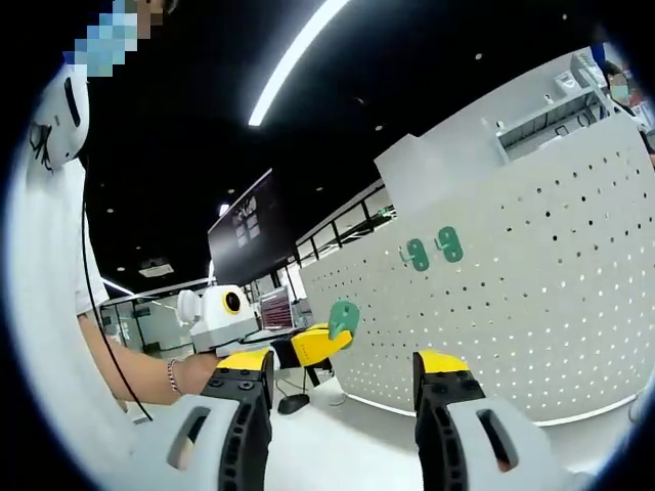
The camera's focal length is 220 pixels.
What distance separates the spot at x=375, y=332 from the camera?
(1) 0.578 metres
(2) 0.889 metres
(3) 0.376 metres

(3)

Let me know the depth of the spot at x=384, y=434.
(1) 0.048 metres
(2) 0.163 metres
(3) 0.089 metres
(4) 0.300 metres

(4)

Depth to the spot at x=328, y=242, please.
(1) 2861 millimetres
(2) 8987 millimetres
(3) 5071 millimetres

(3)

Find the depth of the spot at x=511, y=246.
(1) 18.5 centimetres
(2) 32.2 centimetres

(1)

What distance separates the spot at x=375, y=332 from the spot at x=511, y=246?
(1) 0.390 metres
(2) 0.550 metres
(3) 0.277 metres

(3)

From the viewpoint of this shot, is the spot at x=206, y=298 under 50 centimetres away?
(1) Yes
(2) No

(1)

